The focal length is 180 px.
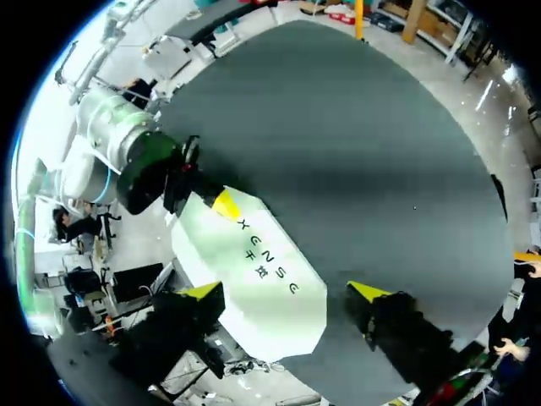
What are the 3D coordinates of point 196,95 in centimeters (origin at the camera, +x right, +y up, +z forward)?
(-26.2, 36.9, 40.0)

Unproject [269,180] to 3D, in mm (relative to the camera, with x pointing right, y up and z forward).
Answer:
(-25, 67, 329)

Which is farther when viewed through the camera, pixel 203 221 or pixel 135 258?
pixel 135 258

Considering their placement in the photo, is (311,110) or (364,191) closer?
(364,191)

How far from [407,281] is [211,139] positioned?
519mm

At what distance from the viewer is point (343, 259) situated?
29.1 centimetres

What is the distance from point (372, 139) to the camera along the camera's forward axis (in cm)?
28.3

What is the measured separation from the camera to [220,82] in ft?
1.25

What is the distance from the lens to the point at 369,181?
284 millimetres

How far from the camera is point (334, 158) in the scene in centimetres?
30.1

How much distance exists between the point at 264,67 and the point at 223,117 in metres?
0.18

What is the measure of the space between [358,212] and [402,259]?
0.406 feet

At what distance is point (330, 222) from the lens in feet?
0.98

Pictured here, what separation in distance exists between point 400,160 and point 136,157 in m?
0.42

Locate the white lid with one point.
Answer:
(263, 271)

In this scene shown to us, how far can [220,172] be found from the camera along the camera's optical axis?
357 mm

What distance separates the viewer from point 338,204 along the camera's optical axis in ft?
0.97

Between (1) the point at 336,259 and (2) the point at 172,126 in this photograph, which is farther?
(2) the point at 172,126
